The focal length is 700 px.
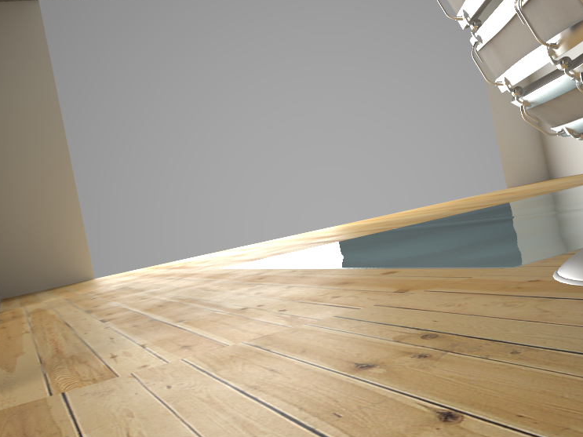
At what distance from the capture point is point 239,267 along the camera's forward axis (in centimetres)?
360

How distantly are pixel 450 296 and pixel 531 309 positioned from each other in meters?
0.29

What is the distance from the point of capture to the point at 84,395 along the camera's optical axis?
116 cm

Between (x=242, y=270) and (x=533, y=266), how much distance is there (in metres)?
1.97

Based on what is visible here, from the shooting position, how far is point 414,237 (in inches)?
124

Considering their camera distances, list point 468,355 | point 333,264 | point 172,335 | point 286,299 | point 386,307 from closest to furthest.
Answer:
point 468,355 < point 386,307 < point 172,335 < point 286,299 < point 333,264

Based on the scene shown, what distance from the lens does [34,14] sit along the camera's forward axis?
19.8ft

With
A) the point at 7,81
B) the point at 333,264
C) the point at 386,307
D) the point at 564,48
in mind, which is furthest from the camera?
the point at 7,81

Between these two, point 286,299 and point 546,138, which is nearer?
point 286,299

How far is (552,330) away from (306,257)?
2.38m

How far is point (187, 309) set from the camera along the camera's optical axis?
2112mm

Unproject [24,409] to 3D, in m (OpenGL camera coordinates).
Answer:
(-0.42, -0.30, -1.15)

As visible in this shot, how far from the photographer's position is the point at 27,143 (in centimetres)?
596

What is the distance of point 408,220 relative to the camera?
16.5ft

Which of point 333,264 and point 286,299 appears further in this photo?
point 333,264

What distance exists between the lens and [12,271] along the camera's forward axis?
586 centimetres

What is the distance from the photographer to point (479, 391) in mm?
724

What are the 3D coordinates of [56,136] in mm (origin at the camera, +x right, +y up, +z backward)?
(-2002, 707, -6053)

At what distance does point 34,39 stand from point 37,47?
0.23 ft

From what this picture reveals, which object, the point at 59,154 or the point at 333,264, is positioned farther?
the point at 59,154

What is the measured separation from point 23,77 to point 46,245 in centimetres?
144

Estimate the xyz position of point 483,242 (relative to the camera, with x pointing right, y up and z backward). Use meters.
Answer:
(0.63, -0.08, -2.25)

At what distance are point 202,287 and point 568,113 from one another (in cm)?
182
